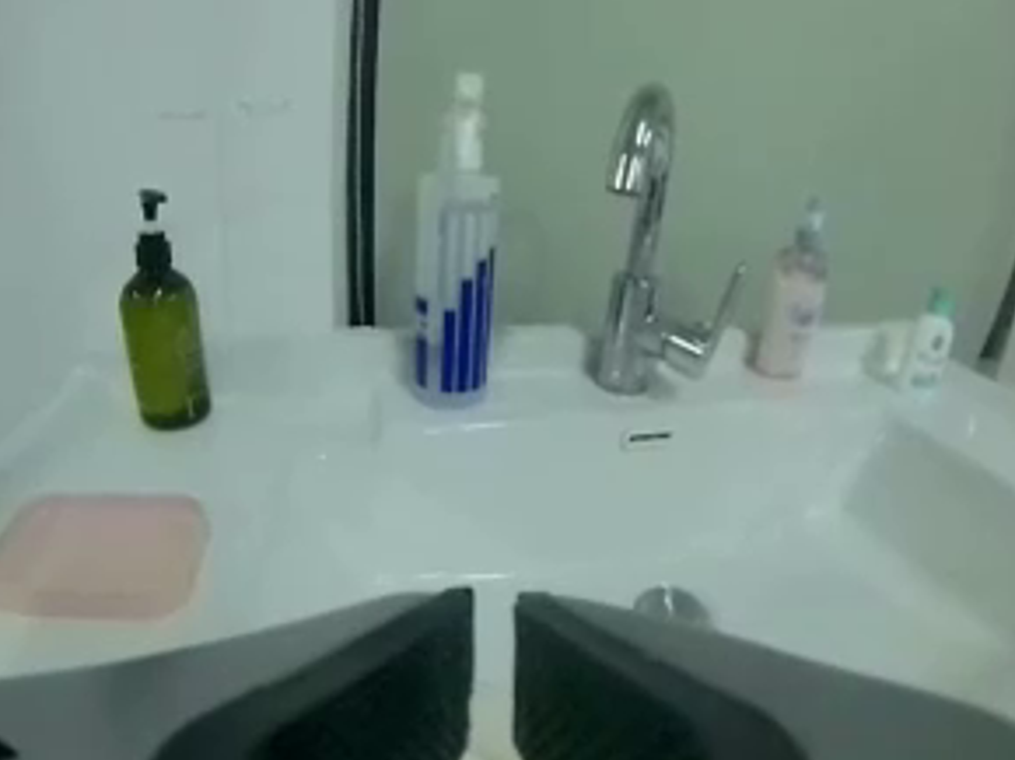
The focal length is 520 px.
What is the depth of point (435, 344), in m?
0.399
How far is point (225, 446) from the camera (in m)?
0.372
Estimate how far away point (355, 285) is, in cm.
62.3
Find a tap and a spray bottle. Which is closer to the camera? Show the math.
Tap: at (638, 246), depth ≈ 43.6 cm
Spray bottle: at (460, 274), depth ≈ 37.9 cm
Depths: 37.9 < 43.6
Closer to the camera: spray bottle
